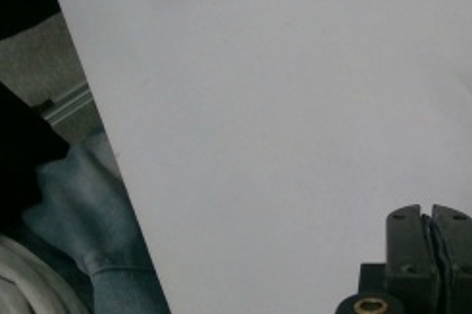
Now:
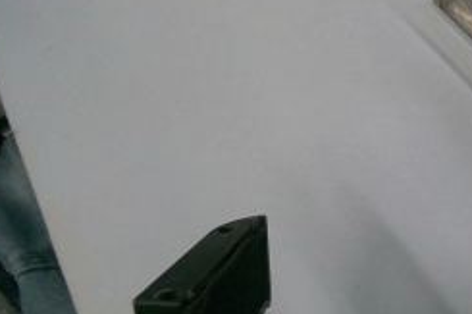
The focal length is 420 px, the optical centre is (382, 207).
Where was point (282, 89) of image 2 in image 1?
[356, 139]
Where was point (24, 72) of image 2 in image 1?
[122, 101]
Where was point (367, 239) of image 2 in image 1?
hidden
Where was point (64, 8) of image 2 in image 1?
[158, 45]
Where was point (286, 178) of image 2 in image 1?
[359, 218]
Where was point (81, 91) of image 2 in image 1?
[174, 123]
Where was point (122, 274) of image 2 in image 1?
[213, 289]
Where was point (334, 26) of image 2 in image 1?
[403, 86]
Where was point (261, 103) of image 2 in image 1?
[337, 149]
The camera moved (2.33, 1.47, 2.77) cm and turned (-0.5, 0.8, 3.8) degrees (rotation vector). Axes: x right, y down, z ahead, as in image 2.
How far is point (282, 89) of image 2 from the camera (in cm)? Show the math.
Match in image 1: (356, 139)
Lens distortion: small
With the camera's turn undone = (356, 139) rotated by (0.5, -0.8, -3.8) degrees = (345, 137)
Shift in x = 345 - 282 = 63 px
Pixels from centre = 345 - 382 = -37 px
Depth = (focal length × move right - pixels from centre × move ahead) / shift = (420 × 2.33 - (-37) × 2.77) / 63 = (978.6 - (-102.49)) / 63 = 1081.09 / 63 = 17.2 cm
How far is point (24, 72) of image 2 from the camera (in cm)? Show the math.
Match in image 1: (122, 101)
Lens distortion: small
With the camera's turn undone = (122, 101) rotated by (0.5, -0.8, -3.8) degrees = (107, 114)
Shift in x = 107 - 24 = 83 px
Pixels from centre = 107 - 382 = -275 px
Depth = (focal length × move right - pixels from centre × move ahead) / shift = (420 × 2.33 - (-275) × 2.77) / 83 = (978.6 - (-761.75)) / 83 = 1740.35 / 83 = 21.0 cm
